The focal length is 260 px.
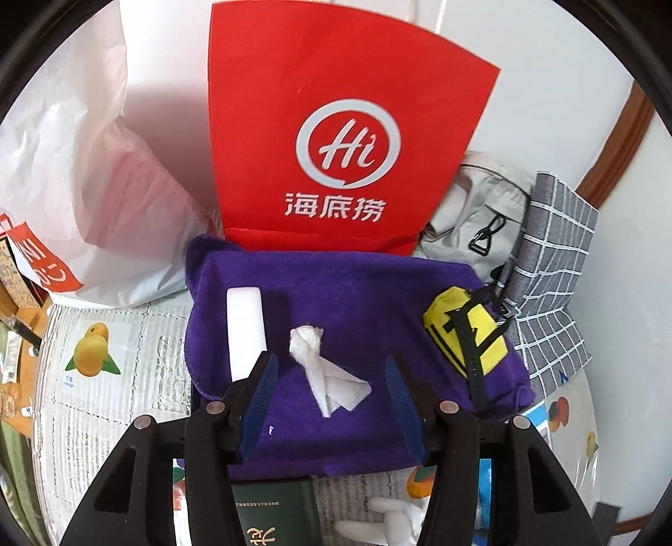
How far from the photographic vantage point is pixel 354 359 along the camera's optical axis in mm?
249

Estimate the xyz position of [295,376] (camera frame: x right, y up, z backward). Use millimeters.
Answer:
(-33, -78, -229)

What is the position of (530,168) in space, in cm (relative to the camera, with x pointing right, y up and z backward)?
(36.7, 22.9, -33.0)

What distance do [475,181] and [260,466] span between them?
1.148 feet

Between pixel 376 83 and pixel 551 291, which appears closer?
pixel 376 83

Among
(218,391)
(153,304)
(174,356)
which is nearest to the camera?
(218,391)

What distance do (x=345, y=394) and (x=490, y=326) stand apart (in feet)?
0.611

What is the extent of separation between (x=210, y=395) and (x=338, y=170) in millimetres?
214

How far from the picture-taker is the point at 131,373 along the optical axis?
0.192m

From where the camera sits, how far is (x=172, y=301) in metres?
0.245

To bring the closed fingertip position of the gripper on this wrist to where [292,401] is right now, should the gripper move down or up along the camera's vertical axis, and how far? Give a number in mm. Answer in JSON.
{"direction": "down", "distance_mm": 64}

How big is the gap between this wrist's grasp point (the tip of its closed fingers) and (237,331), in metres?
0.095

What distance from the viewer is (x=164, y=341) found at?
0.220 m

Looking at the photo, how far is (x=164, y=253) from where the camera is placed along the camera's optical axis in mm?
206

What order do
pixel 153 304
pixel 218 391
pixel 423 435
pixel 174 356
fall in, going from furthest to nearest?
pixel 153 304
pixel 174 356
pixel 218 391
pixel 423 435

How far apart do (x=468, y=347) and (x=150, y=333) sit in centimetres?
34.4

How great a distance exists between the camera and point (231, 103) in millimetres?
141

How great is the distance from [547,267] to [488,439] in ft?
1.038

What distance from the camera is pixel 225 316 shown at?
0.782ft

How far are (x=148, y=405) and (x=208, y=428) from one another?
191 millimetres

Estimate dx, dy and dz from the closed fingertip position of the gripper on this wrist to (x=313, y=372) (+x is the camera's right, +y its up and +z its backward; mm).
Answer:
(-16, -37, -91)

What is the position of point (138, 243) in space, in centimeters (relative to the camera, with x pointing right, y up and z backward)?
(-15.9, 4.0, -16.7)

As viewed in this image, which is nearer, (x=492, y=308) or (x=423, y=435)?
(x=423, y=435)

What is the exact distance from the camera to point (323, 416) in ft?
0.694

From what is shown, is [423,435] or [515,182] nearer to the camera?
[423,435]

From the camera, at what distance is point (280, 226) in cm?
25.4

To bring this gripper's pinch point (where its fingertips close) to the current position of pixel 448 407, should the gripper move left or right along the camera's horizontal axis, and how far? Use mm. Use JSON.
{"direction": "right", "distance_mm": 40}
